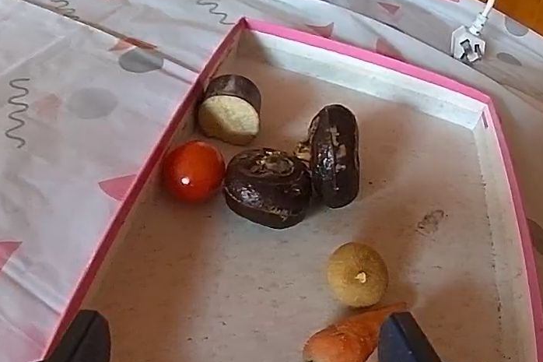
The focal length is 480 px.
Sweeping across the picture rightward, which of the carrot or the tomato located at 192,170 gets touched first? Answer: the tomato
If objects in the photo were listed from top to bottom, which of the tomato located at 192,170 or the carrot would come earlier? Answer: the tomato
After a 180-degree roll of the camera about its lens axis, is the yellowish fruit located at 356,272 pictured to the left or right of the tomato located at 192,170? Answer: left
